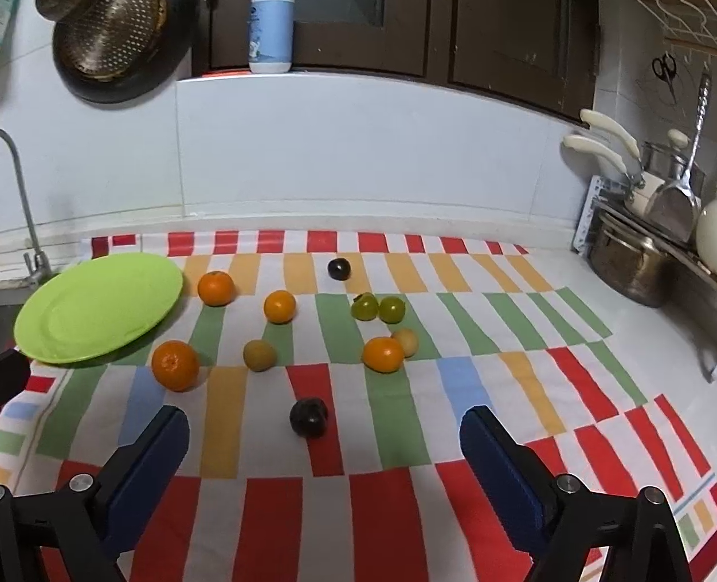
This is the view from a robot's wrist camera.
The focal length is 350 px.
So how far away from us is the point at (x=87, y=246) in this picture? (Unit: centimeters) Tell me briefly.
Depth: 42.8 cm.

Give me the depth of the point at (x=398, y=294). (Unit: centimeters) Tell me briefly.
Maybe 41.9 cm.

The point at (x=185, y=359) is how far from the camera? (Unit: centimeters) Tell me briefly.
24.9 cm from the camera.

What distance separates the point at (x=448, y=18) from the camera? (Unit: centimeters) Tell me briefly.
The depth is 44.0 cm.

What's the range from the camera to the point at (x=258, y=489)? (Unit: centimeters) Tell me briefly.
Maybe 19.6 cm.

